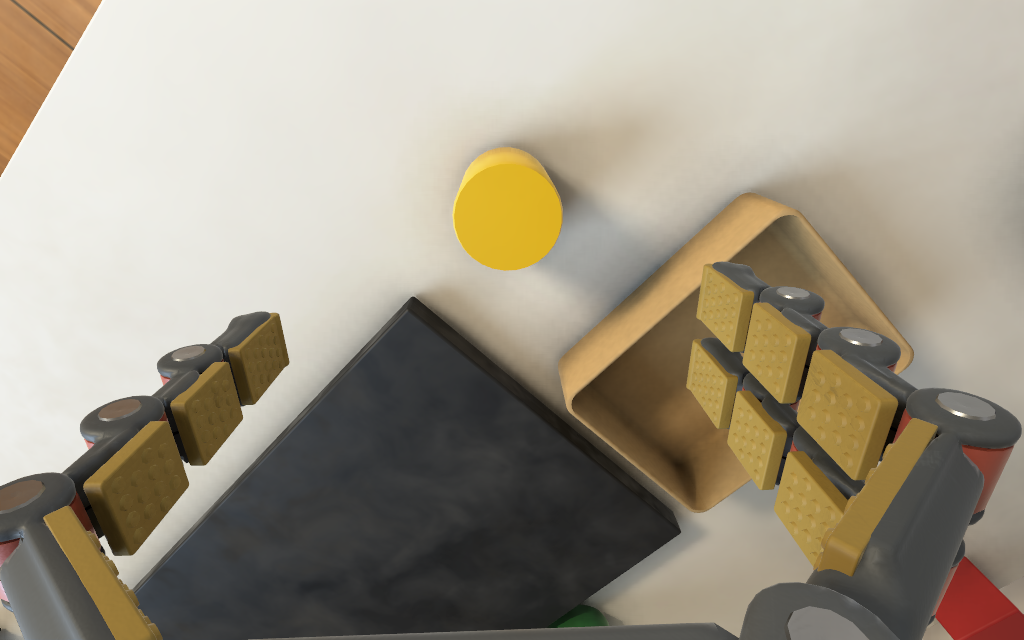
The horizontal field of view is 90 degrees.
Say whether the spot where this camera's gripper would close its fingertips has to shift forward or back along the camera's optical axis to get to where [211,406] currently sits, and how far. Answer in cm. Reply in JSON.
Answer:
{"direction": "back", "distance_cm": 4.4}

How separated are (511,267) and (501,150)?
68mm

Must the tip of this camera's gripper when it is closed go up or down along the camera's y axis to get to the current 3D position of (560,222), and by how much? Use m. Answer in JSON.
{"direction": "up", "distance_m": 0.049}

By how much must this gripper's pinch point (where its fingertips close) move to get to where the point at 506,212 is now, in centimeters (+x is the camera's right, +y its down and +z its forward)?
(0.4, -5.3, 7.0)

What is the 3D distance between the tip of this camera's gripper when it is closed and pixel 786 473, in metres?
0.09

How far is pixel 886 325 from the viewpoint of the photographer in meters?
0.28

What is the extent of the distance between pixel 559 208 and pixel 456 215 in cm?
4.8

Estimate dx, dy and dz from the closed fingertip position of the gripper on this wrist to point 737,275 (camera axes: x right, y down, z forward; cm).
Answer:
(7.1, -1.6, -2.2)

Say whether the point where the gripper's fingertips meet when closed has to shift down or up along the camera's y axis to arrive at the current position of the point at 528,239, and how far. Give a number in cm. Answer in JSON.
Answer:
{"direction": "up", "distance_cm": 4.2}

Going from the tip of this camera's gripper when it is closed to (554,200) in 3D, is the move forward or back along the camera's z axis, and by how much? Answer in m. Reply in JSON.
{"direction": "forward", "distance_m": 0.069}

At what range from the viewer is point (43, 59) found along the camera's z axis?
2.991ft

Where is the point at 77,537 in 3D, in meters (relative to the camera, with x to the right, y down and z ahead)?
(-0.068, 0.034, 0.081)

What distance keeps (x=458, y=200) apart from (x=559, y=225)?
0.05 m

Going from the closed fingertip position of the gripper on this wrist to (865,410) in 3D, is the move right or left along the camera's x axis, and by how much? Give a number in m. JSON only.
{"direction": "right", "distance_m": 0.070}

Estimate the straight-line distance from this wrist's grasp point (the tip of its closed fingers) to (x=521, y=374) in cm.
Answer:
18.1

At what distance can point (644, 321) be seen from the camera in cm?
28.6

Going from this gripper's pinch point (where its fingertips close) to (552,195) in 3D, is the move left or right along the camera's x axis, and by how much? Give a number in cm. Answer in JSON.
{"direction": "right", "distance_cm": 2.5}

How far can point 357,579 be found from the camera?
390 mm

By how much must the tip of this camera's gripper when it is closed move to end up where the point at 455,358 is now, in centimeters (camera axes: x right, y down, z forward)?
(-2.8, 2.0, 14.7)

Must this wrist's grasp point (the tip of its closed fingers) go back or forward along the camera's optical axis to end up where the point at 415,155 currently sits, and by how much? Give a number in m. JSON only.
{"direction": "forward", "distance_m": 0.119}
